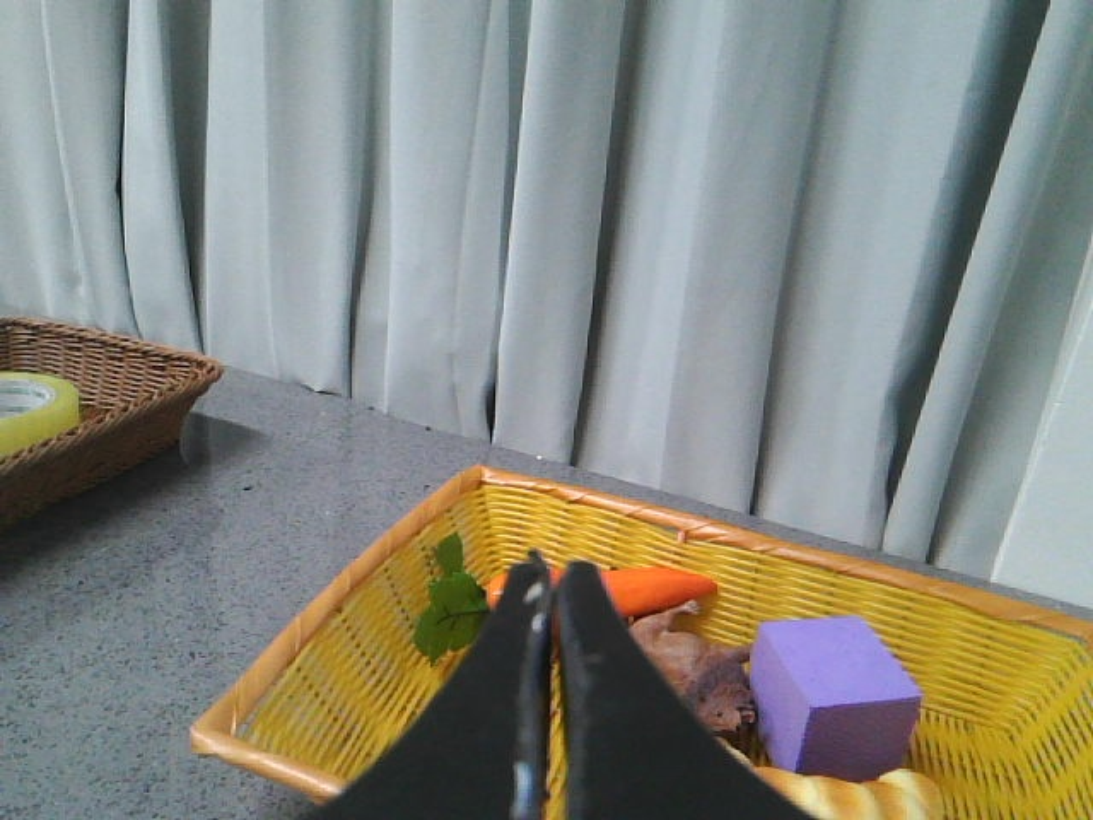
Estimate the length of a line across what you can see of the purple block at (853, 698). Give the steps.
Real span ≈ 8.1 cm
Opposite edges: (753, 698), (921, 698)
Apparent span = 921 - 753 = 168 px
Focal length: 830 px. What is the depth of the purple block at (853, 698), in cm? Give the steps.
Depth = focal length * real span / apparent span = 830 * 8.1 / 168 = 40.0 cm
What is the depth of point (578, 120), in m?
0.653
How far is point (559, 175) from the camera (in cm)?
66.7
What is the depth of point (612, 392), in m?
0.733
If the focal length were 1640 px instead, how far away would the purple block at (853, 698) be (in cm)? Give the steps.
Depth = focal length * real span / apparent span = 1640 * 8.1 / 168 = 79.1 cm
